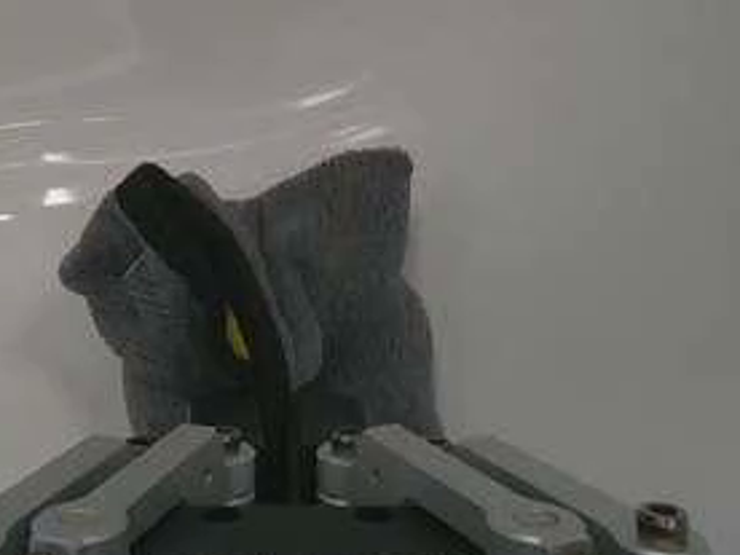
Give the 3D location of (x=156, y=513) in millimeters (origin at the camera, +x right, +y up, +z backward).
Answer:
(-27, -30, -133)

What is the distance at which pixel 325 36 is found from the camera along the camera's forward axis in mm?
277

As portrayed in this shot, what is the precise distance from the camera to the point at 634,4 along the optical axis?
245mm

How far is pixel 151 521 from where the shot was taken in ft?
0.432

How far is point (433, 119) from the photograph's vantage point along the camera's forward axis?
0.278 m

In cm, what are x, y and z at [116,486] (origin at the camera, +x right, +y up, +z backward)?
(-3.2, -2.6, -13.2)

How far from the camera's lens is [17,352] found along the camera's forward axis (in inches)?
10.87

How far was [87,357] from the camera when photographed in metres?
0.279

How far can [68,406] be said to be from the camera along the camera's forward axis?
0.889ft

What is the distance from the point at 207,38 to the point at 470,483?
0.174 m

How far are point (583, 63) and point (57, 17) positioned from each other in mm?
137

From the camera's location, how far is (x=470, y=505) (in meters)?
0.135

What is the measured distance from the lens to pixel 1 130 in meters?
0.284

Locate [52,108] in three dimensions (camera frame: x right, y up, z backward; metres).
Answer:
(-0.089, 0.047, -0.284)
